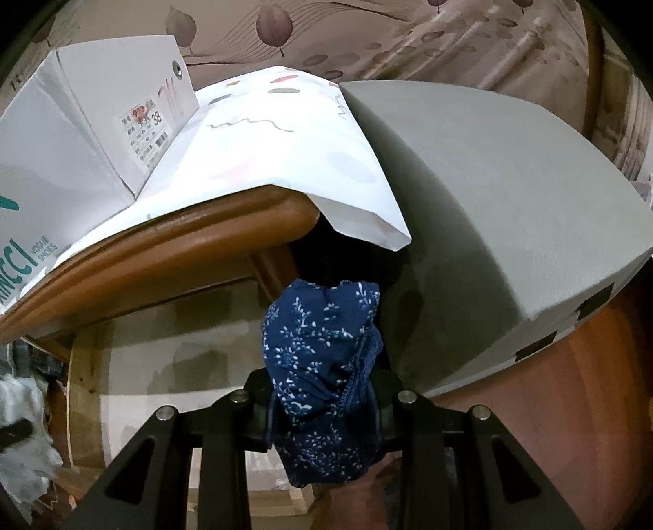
Measured from the camera, point (220, 112) is 17.7 centimeters away.
Between point (265, 264) and point (220, 112), the distance is 15.4 centimeters.
Of point (143, 214) and point (265, 264), the more distant from the viewpoint is point (265, 264).
Of the two, point (363, 151) and point (432, 82), the farther is point (432, 82).
The distance between the lens and point (461, 176) is 13.2 centimeters.
Straight-line distance, point (356, 129) to point (432, 82): 27.6 centimeters.
